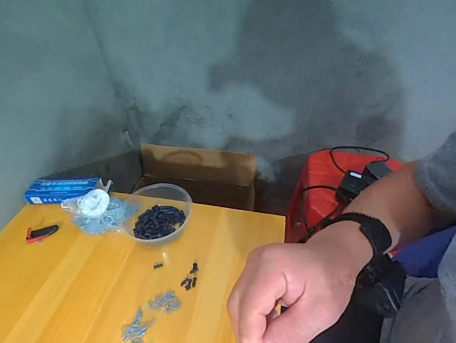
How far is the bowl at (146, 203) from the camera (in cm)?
54.9
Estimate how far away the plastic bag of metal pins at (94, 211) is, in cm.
54.8
